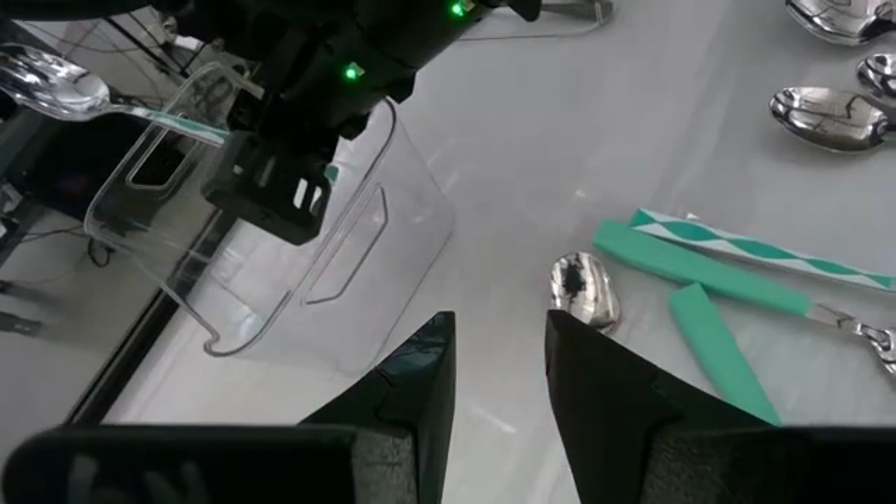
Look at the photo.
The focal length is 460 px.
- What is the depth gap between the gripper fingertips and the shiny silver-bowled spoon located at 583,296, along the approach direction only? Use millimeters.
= 141
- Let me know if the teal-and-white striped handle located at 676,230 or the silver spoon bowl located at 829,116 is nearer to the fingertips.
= teal-and-white striped handle
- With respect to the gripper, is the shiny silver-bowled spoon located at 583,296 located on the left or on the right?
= right
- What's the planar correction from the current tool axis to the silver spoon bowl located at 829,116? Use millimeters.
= right: 192, up: 43
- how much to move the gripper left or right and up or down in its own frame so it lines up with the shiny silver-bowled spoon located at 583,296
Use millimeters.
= right: 65, down: 56
